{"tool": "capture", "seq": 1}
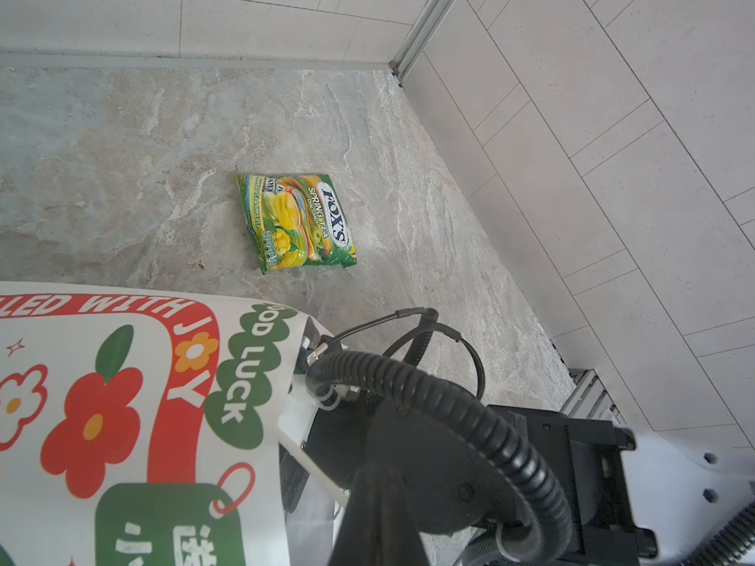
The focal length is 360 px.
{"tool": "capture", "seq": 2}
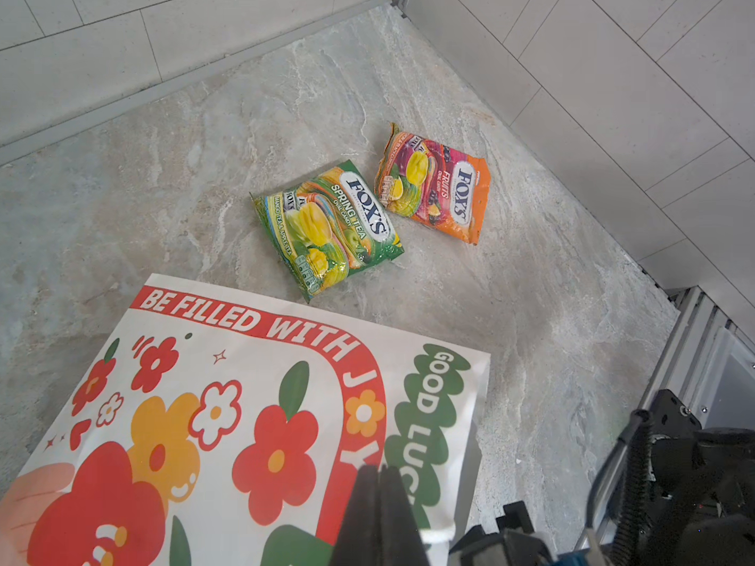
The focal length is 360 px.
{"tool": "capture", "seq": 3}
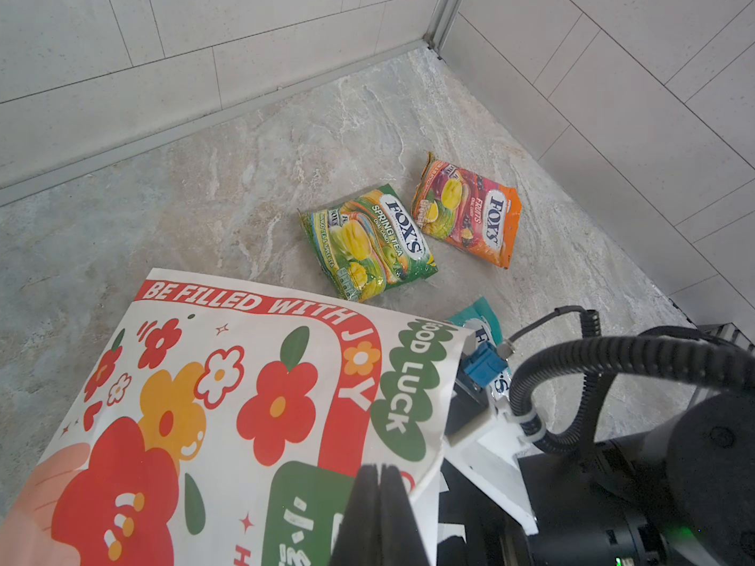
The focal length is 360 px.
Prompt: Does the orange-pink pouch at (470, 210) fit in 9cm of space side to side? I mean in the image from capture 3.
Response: no

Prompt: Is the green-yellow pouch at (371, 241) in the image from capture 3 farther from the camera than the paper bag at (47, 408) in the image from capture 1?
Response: yes

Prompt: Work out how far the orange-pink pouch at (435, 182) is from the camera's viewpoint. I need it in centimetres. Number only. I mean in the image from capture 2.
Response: 48.9

